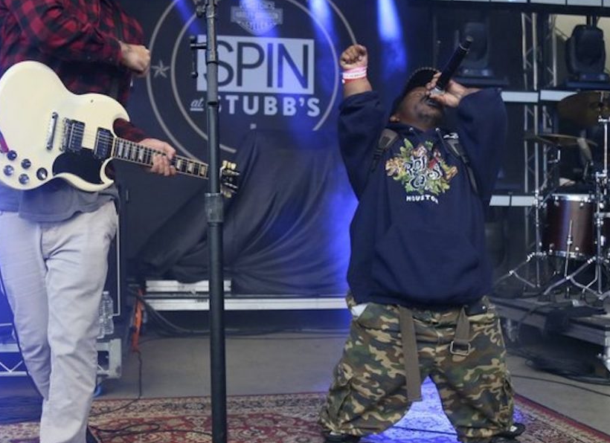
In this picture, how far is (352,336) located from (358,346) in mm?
64

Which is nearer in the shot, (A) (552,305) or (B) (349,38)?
(A) (552,305)

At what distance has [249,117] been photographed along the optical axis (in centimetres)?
730

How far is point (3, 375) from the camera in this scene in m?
3.72

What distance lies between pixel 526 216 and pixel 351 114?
15.7ft

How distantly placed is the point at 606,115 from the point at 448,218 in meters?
3.42

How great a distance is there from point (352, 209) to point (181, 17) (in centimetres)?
288

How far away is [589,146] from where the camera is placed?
572cm

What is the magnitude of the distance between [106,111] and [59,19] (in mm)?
356

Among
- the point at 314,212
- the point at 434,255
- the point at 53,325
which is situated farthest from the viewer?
the point at 314,212

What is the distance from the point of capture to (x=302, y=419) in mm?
3232

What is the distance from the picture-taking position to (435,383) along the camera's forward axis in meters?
2.76

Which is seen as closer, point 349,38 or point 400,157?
point 400,157

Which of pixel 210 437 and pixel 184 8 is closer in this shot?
pixel 210 437

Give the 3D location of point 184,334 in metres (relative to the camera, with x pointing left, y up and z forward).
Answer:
(0.90, -0.85, 5.57)

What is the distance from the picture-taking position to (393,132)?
2.83m

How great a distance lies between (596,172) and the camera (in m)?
5.41

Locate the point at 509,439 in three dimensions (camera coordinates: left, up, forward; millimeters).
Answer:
(-729, -779, 2722)

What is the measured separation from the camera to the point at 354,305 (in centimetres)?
277

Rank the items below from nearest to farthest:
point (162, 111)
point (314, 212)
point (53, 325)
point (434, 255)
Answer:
point (53, 325), point (434, 255), point (314, 212), point (162, 111)

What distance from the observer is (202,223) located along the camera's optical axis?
18.9 feet

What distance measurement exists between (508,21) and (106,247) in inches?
267

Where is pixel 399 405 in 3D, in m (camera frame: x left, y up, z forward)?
(-0.34, -0.66, 2.71)
